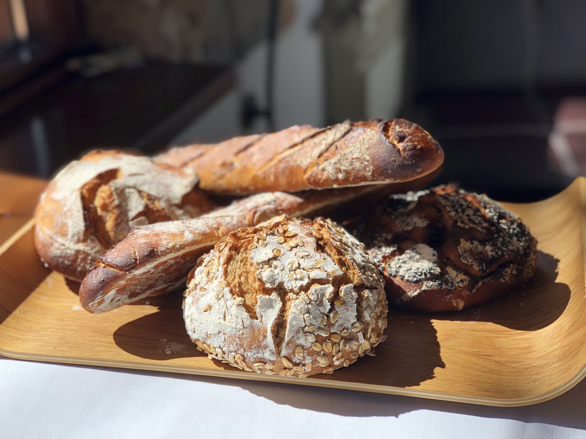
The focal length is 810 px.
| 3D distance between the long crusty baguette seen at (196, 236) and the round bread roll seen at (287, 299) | 7.1 cm |
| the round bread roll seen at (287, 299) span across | 10.7 cm |
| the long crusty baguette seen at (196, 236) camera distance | 46.4 cm |
